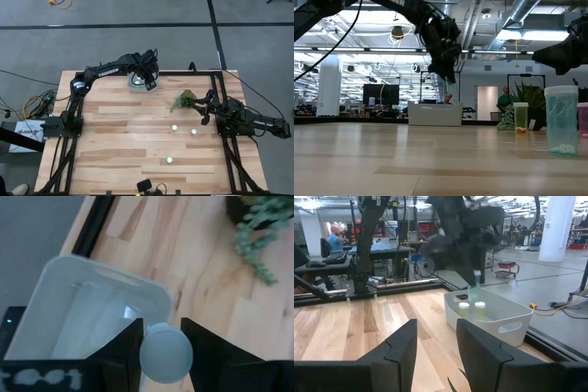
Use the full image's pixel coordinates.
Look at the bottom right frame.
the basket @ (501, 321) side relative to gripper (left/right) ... right
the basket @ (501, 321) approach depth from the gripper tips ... 21.1 centimetres
